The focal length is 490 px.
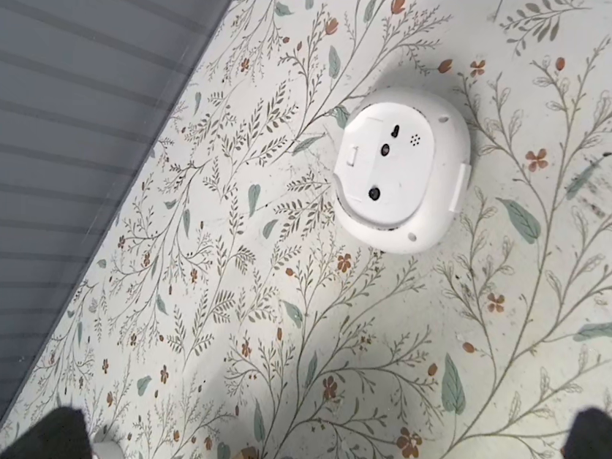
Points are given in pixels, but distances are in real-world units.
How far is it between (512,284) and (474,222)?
4.4 cm

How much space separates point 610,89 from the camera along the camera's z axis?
0.269 meters

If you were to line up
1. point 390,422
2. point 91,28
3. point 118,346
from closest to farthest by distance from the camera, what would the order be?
point 390,422, point 91,28, point 118,346

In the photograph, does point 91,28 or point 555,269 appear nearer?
point 555,269

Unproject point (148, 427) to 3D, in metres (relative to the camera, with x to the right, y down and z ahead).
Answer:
(-0.171, 0.198, 0.584)

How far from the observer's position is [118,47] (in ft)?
1.879

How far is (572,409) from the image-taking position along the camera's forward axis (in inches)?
11.00

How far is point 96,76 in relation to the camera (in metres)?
0.588

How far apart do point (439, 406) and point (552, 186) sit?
0.152 m

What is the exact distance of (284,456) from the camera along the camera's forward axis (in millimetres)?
434

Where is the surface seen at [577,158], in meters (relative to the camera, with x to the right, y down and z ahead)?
(0.161, -0.040, 0.281)

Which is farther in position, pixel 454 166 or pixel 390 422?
pixel 390 422

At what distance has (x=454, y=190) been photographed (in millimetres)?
302

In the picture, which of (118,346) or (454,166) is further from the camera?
(118,346)

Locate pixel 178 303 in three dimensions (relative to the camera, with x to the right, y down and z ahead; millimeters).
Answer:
(-140, 72, 569)

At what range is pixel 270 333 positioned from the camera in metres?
0.458

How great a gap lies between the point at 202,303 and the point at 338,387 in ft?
0.645

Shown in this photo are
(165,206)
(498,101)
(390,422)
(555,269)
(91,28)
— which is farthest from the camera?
(165,206)

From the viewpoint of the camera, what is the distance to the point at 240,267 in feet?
1.629

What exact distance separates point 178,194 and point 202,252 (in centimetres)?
8.7

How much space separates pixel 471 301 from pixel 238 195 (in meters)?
0.271

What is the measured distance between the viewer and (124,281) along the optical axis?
665 mm

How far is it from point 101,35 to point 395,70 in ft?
1.198
